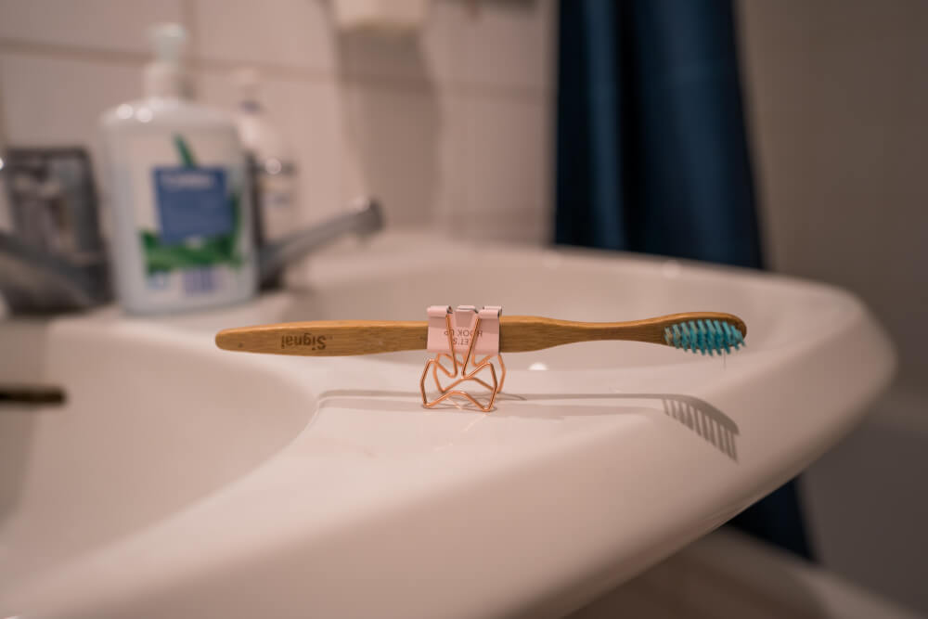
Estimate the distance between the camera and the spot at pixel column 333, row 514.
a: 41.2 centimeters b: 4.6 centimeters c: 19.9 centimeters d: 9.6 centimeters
c
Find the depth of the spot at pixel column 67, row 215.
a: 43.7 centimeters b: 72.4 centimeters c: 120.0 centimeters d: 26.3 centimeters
a
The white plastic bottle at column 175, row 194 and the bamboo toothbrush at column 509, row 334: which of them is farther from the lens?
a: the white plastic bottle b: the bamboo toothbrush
a
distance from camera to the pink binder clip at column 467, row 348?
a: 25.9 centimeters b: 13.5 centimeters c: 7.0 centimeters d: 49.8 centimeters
a
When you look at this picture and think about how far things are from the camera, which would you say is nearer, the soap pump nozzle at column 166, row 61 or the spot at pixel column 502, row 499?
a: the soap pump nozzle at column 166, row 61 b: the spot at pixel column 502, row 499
b
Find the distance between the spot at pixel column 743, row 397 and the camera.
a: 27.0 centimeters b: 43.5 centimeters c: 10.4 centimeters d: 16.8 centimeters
a
